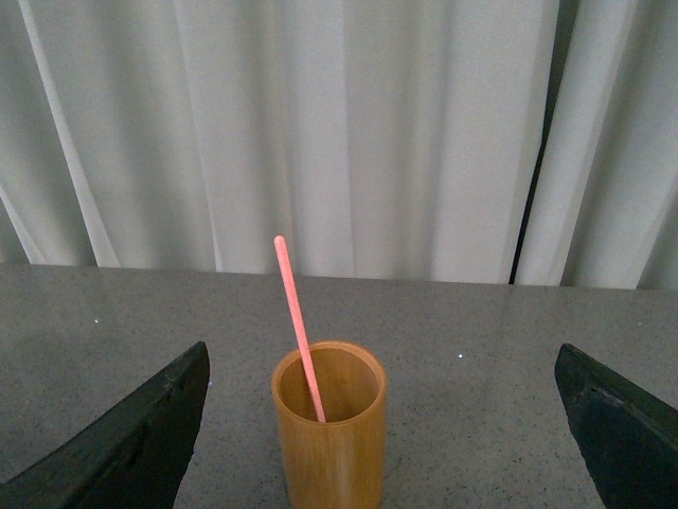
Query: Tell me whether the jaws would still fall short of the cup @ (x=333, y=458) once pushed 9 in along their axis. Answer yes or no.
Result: no
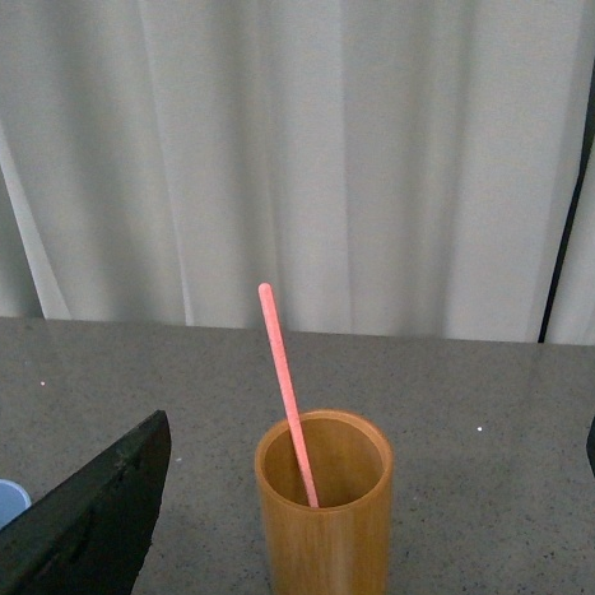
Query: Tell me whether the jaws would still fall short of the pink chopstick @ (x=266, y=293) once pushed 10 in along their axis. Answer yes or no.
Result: no
